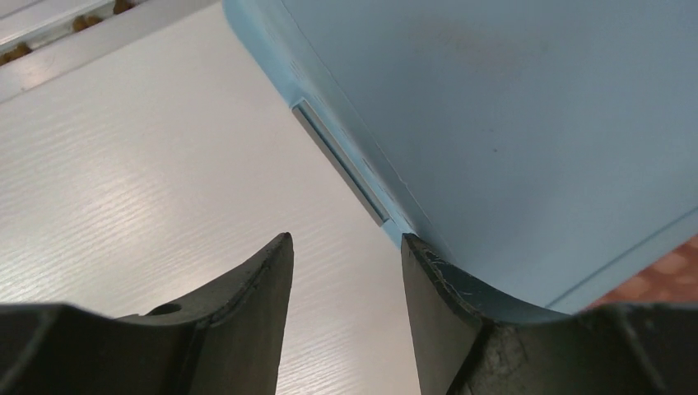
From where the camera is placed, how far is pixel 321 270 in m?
0.218

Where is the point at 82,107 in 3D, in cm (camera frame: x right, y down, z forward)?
(-13.4, -4.6, 17.5)

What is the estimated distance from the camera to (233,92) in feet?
0.596

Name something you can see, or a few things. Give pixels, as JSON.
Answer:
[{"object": "blue basket", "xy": [510, 123]}]

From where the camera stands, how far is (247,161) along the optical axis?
0.193 metres

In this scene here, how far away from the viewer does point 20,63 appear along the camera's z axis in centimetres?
17.0

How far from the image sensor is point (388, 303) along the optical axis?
0.231 meters

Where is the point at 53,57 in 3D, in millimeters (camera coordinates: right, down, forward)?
(-144, -69, 170)

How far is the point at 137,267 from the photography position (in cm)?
20.3

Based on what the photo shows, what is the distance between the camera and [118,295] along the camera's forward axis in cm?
20.6

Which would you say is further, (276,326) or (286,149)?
(286,149)

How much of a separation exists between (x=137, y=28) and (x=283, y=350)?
0.201m

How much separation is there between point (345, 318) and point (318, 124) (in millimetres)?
125

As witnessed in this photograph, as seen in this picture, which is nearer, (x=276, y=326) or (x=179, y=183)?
(x=276, y=326)

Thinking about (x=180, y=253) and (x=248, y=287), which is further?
(x=180, y=253)

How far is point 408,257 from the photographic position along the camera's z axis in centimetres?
12.9

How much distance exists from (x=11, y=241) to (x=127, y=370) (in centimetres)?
21.3

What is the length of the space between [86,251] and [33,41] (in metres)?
0.109
